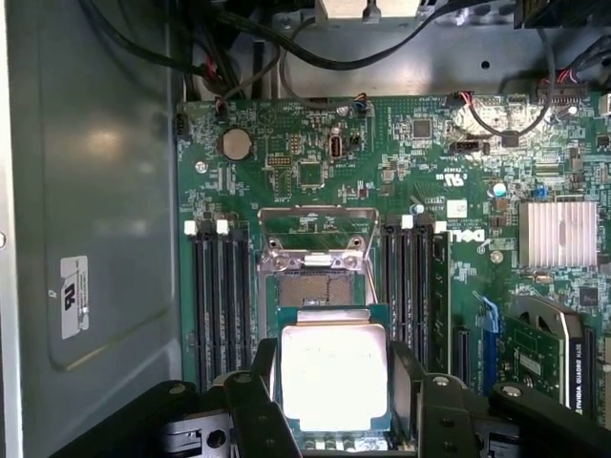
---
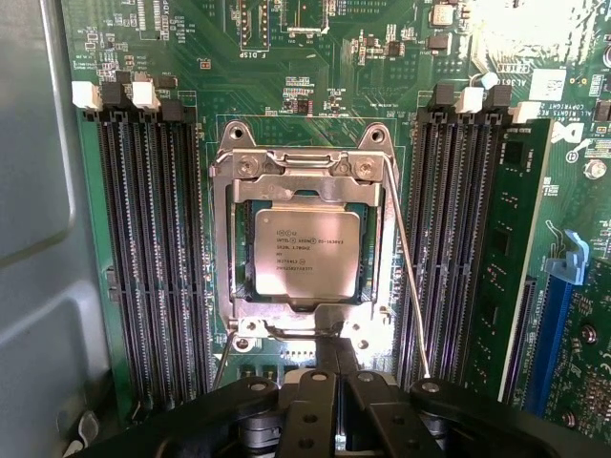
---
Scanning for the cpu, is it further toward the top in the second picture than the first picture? yes
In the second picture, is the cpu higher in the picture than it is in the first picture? yes
